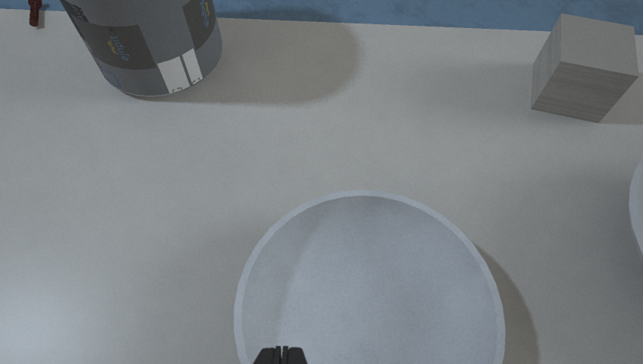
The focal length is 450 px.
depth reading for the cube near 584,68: 22.6cm
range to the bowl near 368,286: 20.1cm
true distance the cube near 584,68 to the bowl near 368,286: 15.4cm
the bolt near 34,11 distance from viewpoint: 28.9cm
